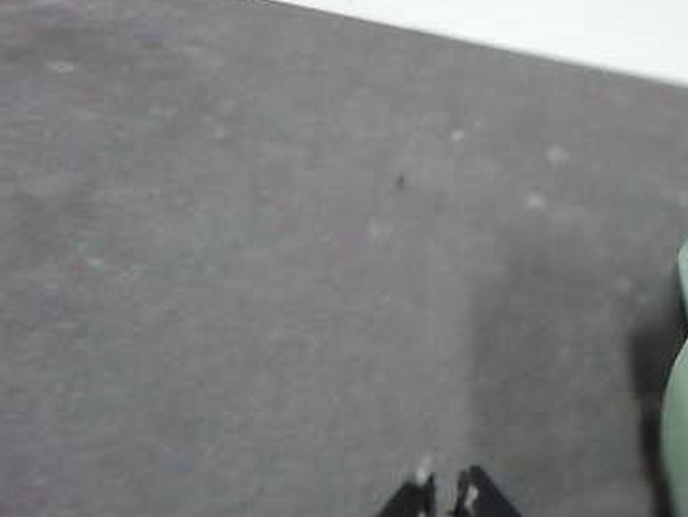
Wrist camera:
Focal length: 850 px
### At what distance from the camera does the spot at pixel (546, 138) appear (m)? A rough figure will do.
0.55 m

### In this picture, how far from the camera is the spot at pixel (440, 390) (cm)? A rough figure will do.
32 cm

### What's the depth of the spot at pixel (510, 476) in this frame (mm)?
289 mm

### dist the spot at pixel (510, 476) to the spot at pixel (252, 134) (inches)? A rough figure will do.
11 in

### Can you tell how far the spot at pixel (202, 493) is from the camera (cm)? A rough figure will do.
27 cm

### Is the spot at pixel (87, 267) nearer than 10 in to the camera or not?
no

